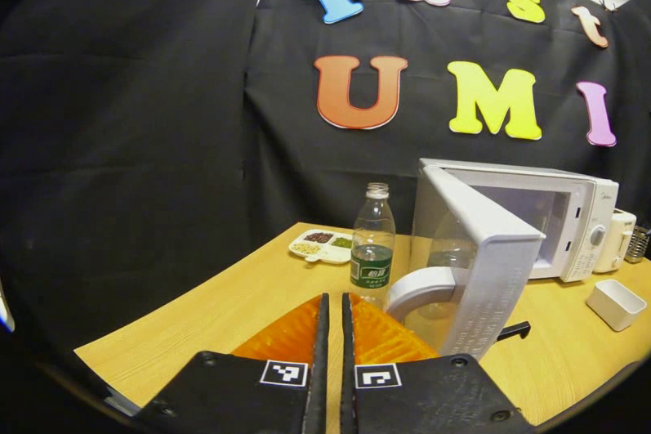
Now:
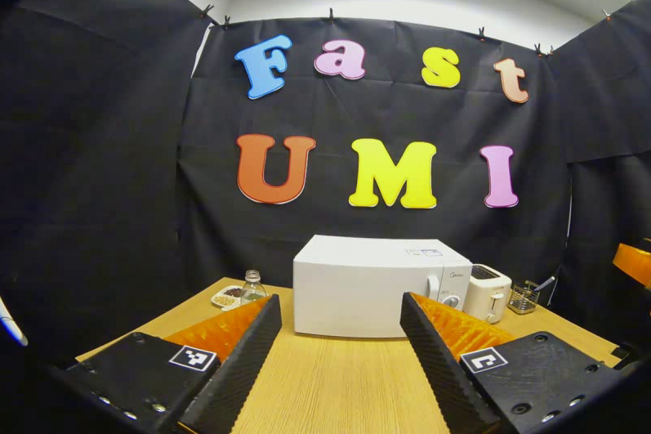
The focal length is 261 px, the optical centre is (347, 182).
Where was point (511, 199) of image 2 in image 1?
[610, 139]
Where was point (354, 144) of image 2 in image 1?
[451, 66]
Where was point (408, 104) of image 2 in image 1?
[500, 33]
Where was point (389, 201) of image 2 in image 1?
[493, 128]
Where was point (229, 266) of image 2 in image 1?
[306, 206]
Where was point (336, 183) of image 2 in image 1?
[433, 106]
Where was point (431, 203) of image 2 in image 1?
[536, 133]
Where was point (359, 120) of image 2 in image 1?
[452, 43]
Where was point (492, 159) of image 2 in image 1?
[588, 95]
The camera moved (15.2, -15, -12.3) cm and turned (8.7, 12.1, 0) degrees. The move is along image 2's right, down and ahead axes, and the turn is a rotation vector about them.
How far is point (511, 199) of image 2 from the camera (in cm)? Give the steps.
Same point in image 1: (610, 139)
Lens distortion: too large to triangulate
Depth ≈ 94.0 cm
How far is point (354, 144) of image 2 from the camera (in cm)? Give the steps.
Same point in image 1: (451, 66)
Lens distortion: too large to triangulate
Depth ≈ 100.3 cm
